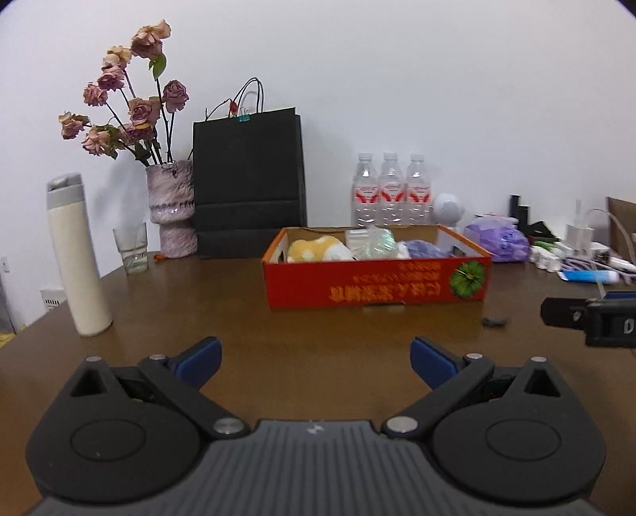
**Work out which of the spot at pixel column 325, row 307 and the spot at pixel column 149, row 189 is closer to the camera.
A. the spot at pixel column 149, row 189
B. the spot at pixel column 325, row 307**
B

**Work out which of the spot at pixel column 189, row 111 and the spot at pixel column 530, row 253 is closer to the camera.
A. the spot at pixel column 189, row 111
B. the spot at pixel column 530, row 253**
B

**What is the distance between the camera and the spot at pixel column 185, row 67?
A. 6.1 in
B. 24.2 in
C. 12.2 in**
B

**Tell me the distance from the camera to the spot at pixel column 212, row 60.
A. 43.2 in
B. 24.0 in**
B

